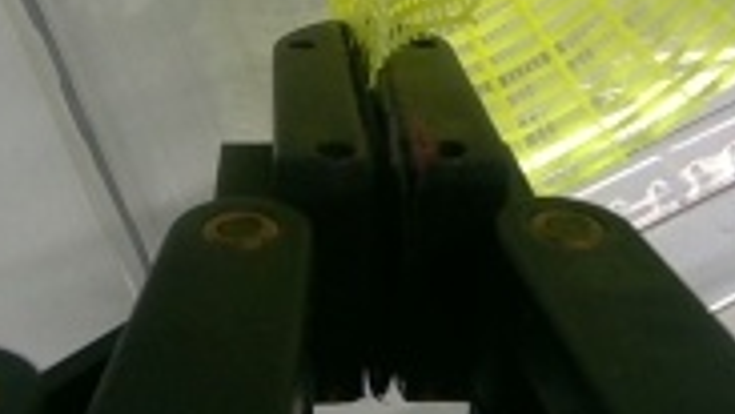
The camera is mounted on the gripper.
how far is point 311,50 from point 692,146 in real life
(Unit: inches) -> 5 inches
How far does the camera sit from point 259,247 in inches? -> 3 inches
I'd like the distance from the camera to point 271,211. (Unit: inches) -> 3 inches
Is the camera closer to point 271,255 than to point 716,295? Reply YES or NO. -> YES
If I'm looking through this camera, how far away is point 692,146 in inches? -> 8 inches
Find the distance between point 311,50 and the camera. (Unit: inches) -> 4 inches
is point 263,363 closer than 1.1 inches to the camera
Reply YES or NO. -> NO
